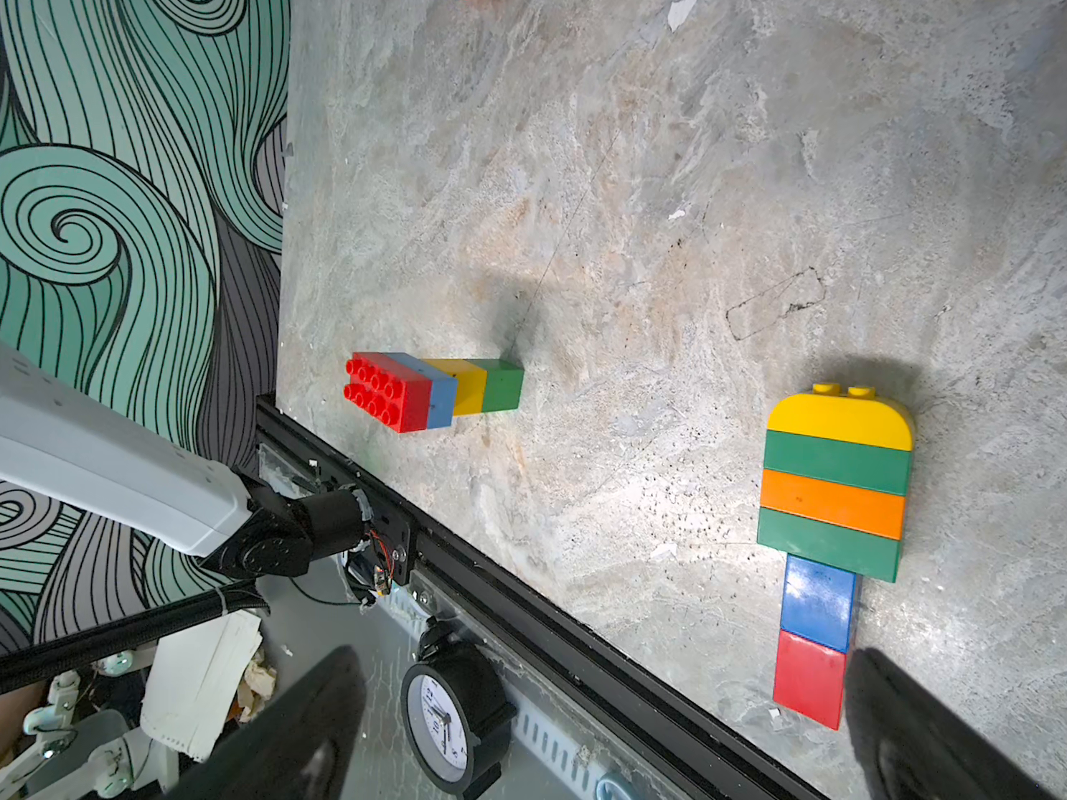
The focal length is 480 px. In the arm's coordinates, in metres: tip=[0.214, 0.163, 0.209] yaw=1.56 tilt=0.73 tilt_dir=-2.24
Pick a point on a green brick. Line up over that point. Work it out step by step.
Green brick: pixel (850, 549)
Where the gripper would land: (808, 502)
Offset right in the picture ≈ 0.018 m
Offset up in the picture ≈ -0.019 m
Picture right, in the arm's axes = (cos(yaw), sin(yaw)) = (cos(1.56), sin(1.56)) = (0.011, 1.000)
Picture up, in the arm's axes = (-sin(yaw), cos(yaw)) = (-1.000, 0.011)
Move = offset right * picture right + offset up * picture up = 0.018 * (0.011, 1.000) + (-0.019) * (-1.000, 0.011) = (0.019, 0.018) m
New position = tip + move = (0.214, 0.163) + (0.019, 0.018) = (0.233, 0.181) m
Length of the move = sqrt(0.019^2 + 0.018^2) = 0.026 m
Lined up before the move (within 0.02 m)? 0.026 >= 0.02, so no
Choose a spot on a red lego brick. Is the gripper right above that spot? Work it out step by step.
Red lego brick: pixel (811, 666)
Where the gripper would land: (808, 502)
Offset right in the picture ≈ 0.002 m
Offset up in the picture ≈ -0.078 m
Picture right, in the arm's axes = (cos(yaw), sin(yaw)) = (cos(1.56), sin(1.56)) = (0.011, 1.000)
Picture up, in the arm's axes = (-sin(yaw), cos(yaw)) = (-1.000, 0.011)
Move = offset right * picture right + offset up * picture up = 0.002 * (0.011, 1.000) + (-0.078) * (-1.000, 0.011) = (0.078, 0.001) m
New position = tip + move = (0.214, 0.163) + (0.078, 0.001) = (0.292, 0.164) m
Length of the move = sqrt(0.078^2 + 0.001^2) = 0.078 m
Lined up (within 0.02 m)? 0.078 >= 0.02, so no
